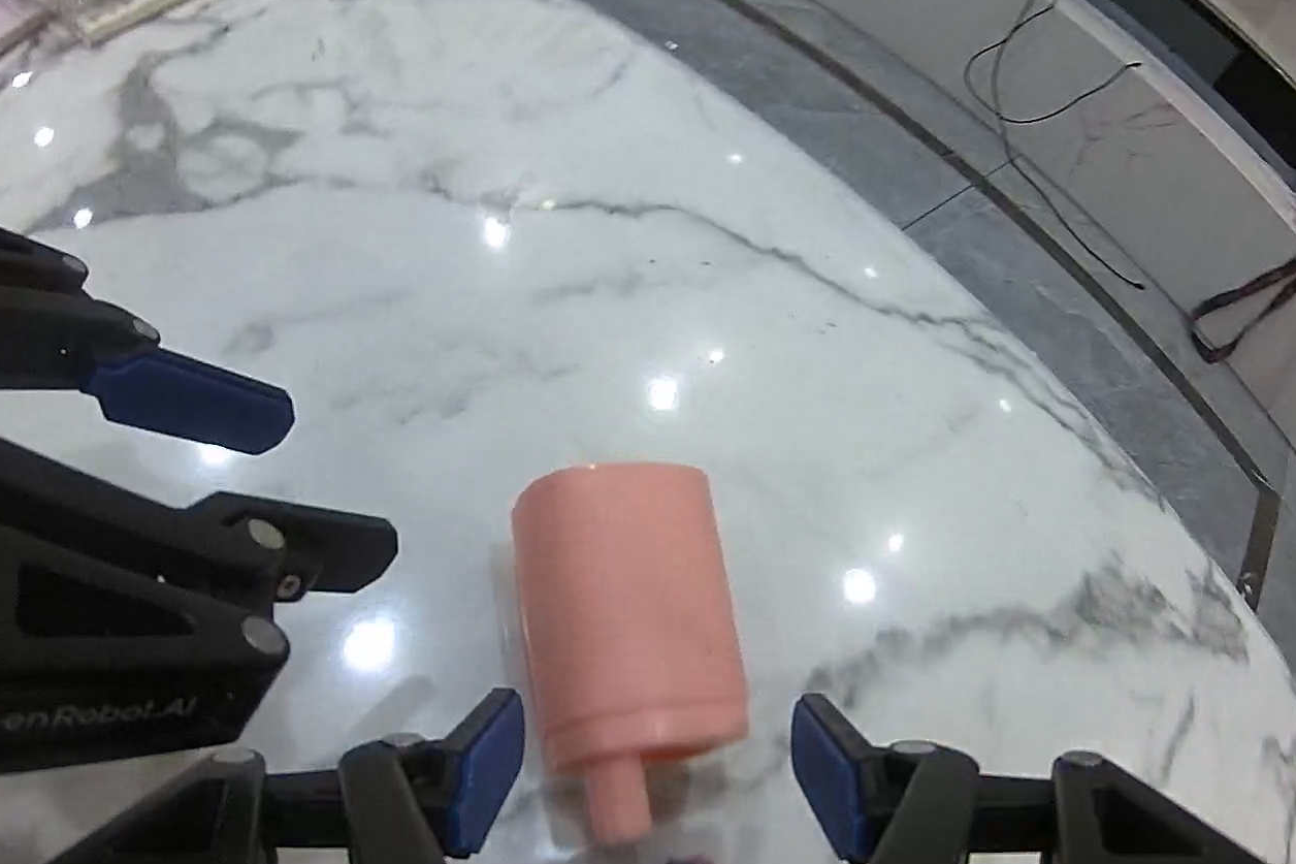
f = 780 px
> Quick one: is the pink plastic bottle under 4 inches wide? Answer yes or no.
Yes.
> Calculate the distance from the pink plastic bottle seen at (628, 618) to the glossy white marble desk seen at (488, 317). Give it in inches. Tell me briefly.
Somewhere around 5.7 inches.
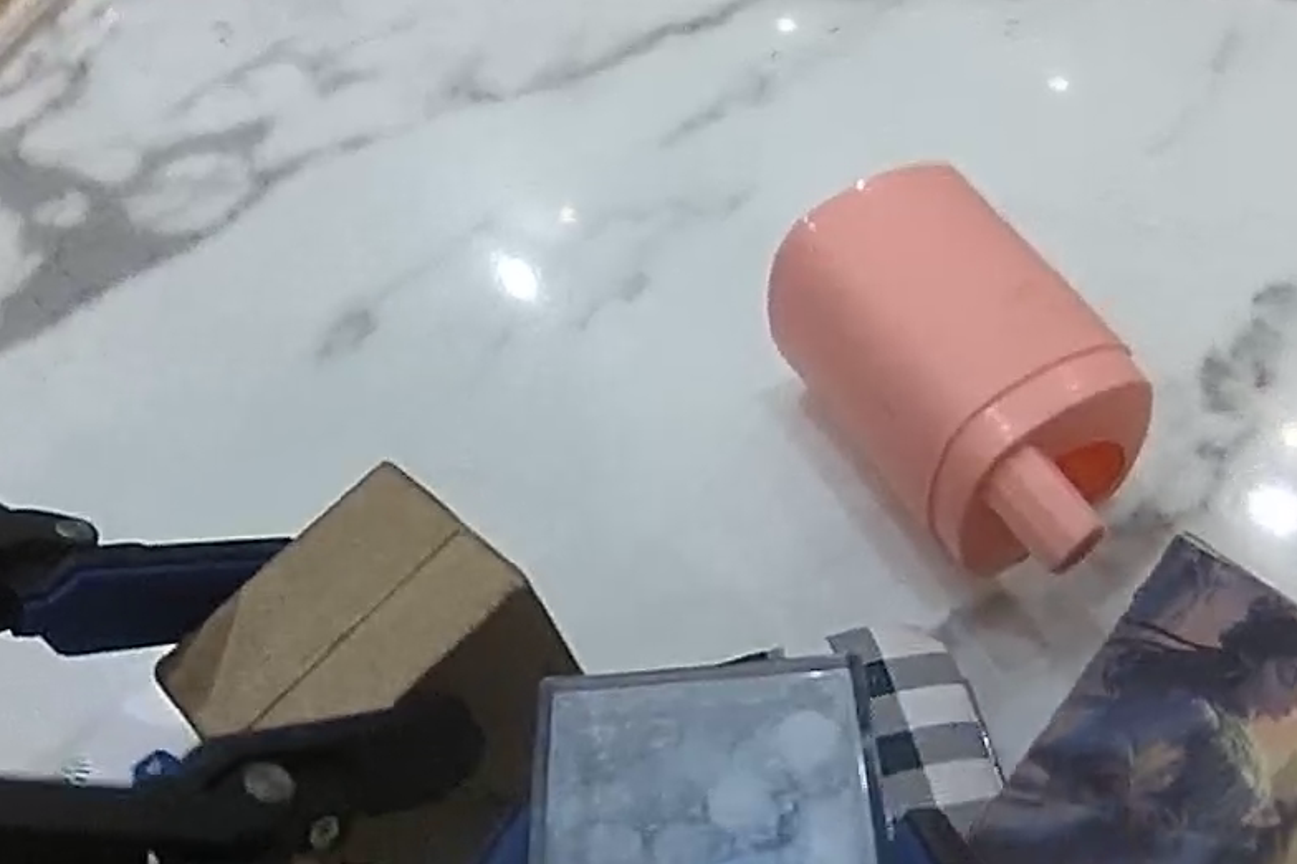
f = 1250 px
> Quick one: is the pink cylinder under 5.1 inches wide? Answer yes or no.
Yes.
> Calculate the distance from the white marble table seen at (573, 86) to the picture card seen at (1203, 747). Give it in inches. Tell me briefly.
Somewhere around 11.2 inches.
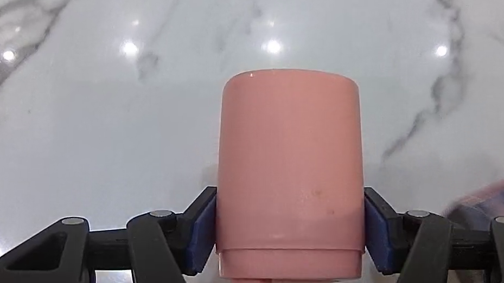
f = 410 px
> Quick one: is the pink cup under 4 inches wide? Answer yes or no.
Yes.
